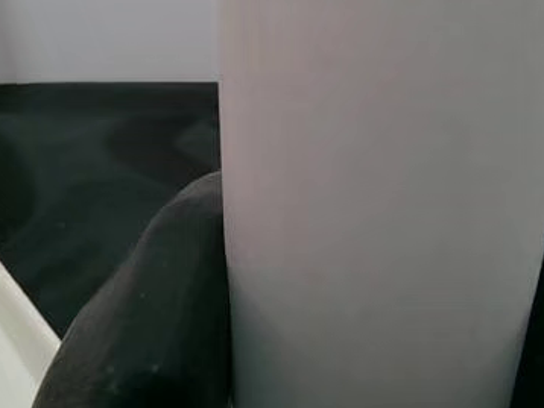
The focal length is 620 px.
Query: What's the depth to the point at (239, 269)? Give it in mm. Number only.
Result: 67
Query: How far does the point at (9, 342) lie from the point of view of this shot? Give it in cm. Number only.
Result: 30.1
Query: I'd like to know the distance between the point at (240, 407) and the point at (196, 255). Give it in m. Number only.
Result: 0.020
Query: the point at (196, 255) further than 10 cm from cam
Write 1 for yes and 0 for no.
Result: 0
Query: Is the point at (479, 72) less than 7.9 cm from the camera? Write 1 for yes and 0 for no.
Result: 1
